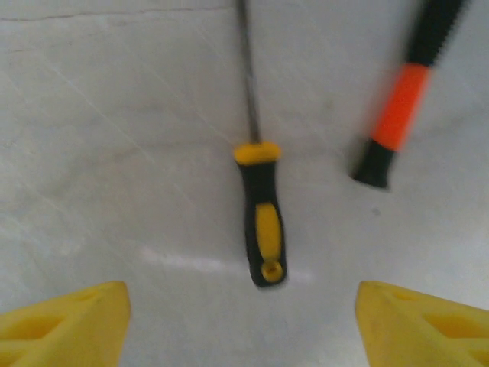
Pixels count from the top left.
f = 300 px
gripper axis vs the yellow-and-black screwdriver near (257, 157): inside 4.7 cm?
Yes
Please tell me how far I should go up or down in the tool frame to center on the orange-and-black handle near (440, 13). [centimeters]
Up: 8.1 cm
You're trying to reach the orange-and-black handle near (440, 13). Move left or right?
Right
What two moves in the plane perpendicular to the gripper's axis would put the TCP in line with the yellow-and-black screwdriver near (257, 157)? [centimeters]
Right: 0.5 cm; up: 3.4 cm
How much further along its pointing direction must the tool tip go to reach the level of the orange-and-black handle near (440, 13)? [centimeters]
5.3 cm
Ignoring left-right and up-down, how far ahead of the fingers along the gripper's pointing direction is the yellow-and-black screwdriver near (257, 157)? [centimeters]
3.4 cm
